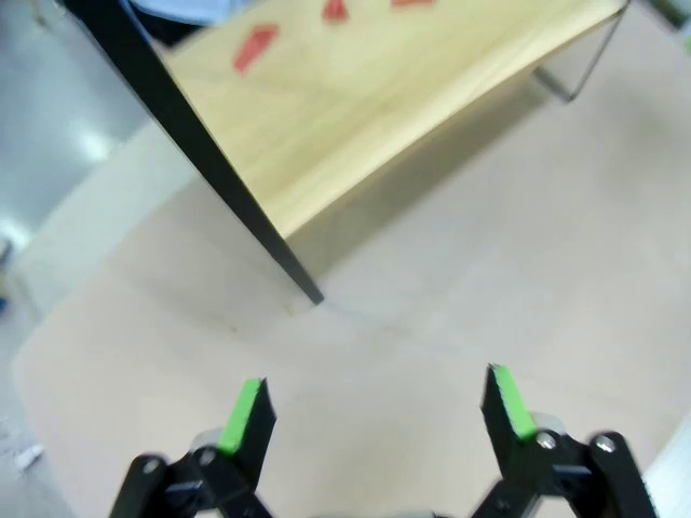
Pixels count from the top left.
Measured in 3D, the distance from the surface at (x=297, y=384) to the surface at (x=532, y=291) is 0.25m.
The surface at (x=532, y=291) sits 0.37m from the camera.
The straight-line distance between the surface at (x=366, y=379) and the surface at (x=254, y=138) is 0.24m.
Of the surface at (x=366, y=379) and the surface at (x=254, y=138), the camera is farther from the surface at (x=366, y=379).
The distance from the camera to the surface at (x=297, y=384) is 0.36m.
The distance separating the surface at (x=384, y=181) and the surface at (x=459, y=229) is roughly 0.09m.
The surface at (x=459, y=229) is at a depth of 0.39m.
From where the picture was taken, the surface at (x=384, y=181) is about 0.41m away.
